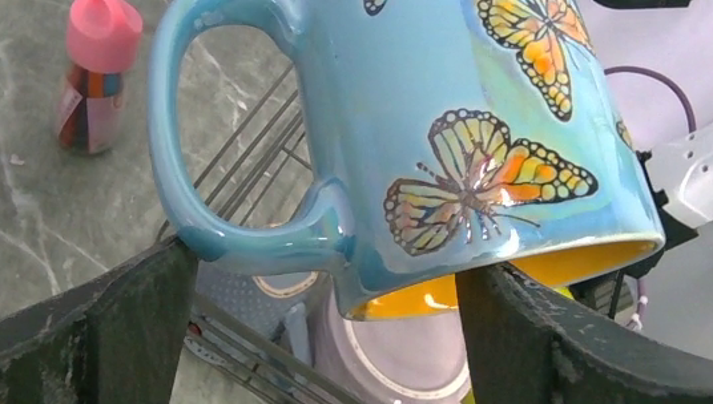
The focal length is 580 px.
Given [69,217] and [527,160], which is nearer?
[527,160]

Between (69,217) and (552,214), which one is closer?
(552,214)

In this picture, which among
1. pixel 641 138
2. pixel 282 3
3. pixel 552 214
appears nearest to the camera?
pixel 552 214

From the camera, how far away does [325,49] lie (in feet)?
0.455

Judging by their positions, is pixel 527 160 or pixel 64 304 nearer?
pixel 64 304

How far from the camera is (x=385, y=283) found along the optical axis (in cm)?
12.2

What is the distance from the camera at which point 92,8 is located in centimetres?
33.2

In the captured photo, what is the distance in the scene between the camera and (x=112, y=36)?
1.094 feet

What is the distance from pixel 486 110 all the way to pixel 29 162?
379 mm

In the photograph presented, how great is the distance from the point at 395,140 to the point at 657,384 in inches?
3.02

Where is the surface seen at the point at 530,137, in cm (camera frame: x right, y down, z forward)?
(3.7, -1.4, 12.1)

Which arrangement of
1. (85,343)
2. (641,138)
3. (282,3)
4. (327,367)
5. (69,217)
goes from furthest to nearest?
(641,138) → (69,217) → (327,367) → (282,3) → (85,343)

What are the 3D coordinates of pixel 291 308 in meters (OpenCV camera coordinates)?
(-0.036, 0.060, 0.323)

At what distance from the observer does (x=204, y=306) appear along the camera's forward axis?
0.286 metres

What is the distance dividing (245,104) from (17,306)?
259 mm

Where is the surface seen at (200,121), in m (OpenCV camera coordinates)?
(-0.135, -0.070, 0.492)

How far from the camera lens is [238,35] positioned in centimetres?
57.2

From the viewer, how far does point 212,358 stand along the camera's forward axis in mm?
356

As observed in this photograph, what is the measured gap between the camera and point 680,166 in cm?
48.1

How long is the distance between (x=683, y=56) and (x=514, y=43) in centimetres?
71.5

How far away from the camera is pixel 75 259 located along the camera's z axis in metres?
0.380

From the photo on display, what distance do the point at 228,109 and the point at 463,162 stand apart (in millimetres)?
424

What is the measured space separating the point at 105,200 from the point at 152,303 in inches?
12.95
